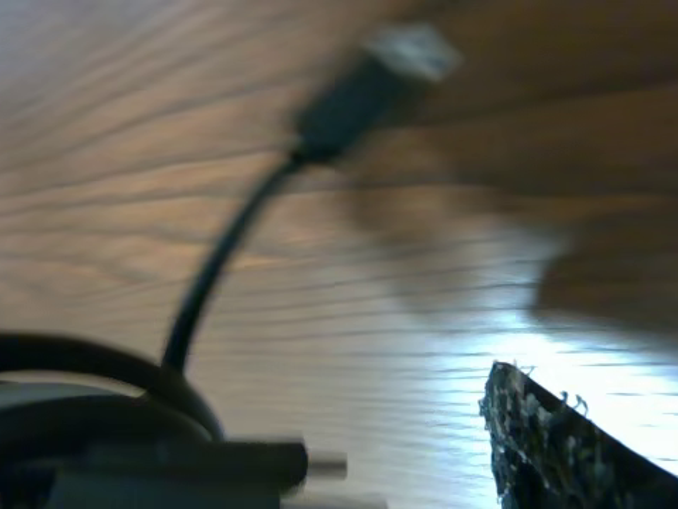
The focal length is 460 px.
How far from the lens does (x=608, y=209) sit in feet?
0.32

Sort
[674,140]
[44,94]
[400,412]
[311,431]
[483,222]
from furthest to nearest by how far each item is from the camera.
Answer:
1. [44,94]
2. [311,431]
3. [400,412]
4. [483,222]
5. [674,140]

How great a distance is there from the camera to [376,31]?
11.5 centimetres

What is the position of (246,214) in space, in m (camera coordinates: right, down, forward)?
(-0.031, -0.013, 0.152)

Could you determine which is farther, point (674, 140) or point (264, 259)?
point (264, 259)

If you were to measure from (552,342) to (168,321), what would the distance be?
14.6cm

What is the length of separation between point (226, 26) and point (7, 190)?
0.579 feet

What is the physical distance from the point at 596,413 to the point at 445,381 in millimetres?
37

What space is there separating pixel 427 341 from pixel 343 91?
72 mm

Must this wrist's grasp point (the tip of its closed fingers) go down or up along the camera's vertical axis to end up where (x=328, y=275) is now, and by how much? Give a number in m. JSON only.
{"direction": "up", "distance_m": 0.028}

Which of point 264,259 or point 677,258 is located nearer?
point 677,258

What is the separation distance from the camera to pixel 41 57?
7.61 inches

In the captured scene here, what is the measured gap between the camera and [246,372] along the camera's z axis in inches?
6.76

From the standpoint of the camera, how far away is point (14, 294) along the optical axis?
264mm

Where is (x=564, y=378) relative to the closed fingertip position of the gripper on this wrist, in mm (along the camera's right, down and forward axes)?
(56, -5, 16)

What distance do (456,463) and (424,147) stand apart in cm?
9.0

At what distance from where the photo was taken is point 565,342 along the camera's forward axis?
0.11 m

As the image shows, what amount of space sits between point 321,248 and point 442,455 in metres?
0.07

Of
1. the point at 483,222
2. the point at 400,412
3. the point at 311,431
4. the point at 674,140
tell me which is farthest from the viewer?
the point at 311,431

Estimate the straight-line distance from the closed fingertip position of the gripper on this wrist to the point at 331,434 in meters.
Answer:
0.07

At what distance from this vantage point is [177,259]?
177 mm

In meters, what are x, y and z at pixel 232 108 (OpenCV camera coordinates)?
(-0.034, -0.047, 0.145)

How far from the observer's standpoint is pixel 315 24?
123mm

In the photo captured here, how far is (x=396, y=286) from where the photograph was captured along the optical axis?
0.13m

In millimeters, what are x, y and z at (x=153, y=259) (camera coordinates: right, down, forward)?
(-76, 2, 185)

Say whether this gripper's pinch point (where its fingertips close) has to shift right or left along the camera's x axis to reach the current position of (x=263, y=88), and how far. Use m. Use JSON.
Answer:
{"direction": "left", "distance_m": 0.021}
